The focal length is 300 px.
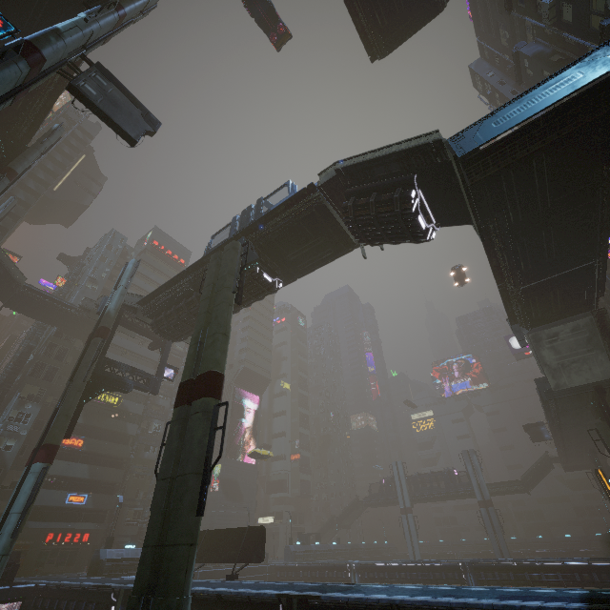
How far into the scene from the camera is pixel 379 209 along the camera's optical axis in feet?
49.8

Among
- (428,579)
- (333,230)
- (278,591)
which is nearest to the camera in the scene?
(278,591)

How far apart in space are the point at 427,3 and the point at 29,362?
57306mm

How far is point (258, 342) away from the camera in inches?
2931

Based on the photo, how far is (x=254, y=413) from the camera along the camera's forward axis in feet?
231

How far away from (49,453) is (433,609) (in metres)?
22.1

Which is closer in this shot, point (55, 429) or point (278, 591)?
point (278, 591)

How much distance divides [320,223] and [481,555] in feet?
287

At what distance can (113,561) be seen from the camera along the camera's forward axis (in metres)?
30.0

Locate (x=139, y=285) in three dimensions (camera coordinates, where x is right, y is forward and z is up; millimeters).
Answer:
(-29803, 54969, 3521)

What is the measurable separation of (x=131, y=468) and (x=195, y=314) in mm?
34137

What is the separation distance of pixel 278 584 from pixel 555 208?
24090 mm

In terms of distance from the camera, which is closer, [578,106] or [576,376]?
[578,106]

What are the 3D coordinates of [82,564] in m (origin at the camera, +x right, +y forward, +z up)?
(-26.91, 36.88, -31.40)

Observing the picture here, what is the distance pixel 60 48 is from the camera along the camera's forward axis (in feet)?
40.1

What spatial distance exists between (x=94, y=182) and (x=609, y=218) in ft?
259

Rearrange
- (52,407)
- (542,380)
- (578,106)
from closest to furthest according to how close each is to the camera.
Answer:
(578,106) → (542,380) → (52,407)

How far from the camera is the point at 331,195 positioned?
1834 cm

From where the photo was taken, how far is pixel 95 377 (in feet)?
77.9

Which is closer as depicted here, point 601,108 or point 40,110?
point 601,108

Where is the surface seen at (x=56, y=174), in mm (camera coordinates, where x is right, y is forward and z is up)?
(-42891, 52688, 22475)

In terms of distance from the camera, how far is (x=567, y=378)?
81.9 ft

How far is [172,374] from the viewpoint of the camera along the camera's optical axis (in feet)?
99.0
